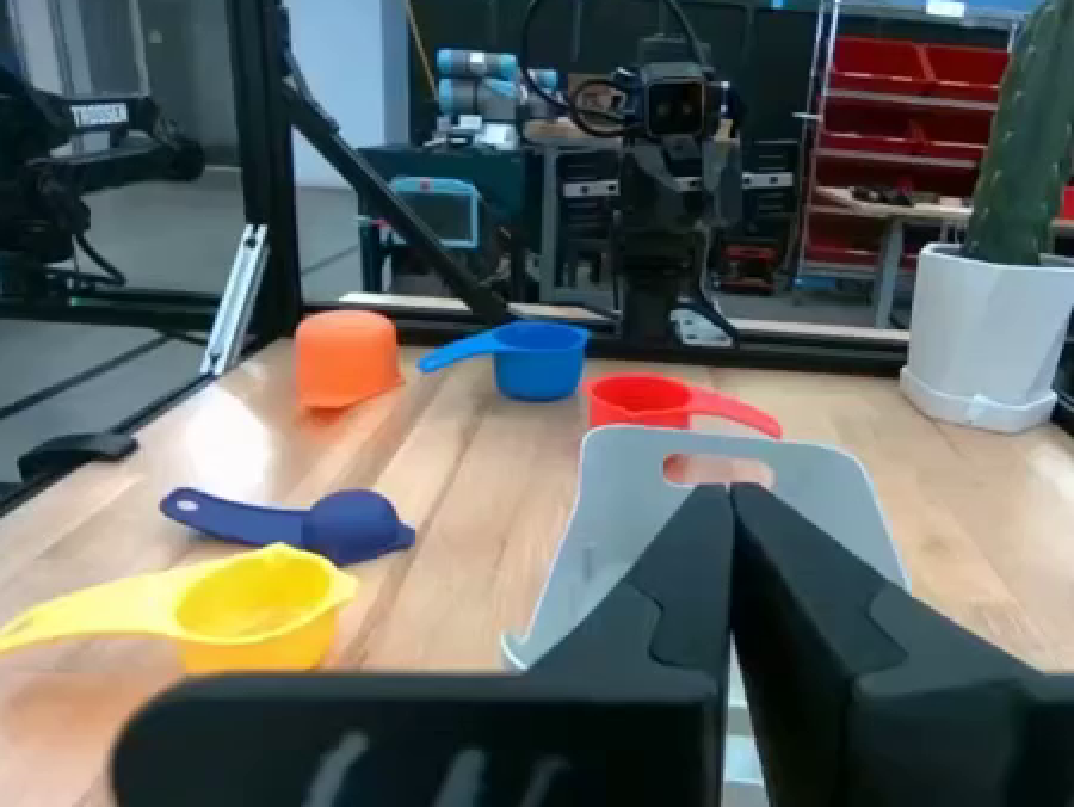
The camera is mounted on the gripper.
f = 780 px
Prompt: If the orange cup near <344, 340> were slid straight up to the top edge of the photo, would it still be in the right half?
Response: No.

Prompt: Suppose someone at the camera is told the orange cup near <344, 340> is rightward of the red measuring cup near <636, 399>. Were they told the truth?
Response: No.

